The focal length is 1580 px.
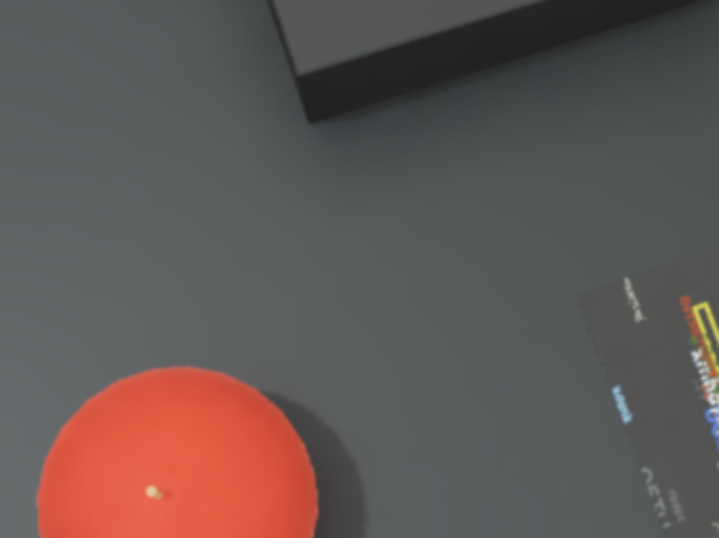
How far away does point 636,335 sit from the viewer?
0.494 metres

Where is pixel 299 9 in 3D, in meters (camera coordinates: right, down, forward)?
(-0.017, -0.076, 0.473)

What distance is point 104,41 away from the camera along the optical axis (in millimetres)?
524

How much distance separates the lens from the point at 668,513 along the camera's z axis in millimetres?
481

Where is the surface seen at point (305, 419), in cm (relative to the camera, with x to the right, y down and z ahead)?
(-1.7, 4.7, 49.4)

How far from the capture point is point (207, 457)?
16.62 inches

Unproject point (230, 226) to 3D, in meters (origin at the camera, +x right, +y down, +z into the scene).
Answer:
(-0.041, -0.014, 0.508)

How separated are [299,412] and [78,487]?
9.0 cm

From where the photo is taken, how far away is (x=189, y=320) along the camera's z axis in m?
0.502

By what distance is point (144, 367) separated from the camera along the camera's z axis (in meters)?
0.500

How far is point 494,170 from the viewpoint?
50.9cm

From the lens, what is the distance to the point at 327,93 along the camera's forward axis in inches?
19.33

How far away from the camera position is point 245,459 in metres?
0.426
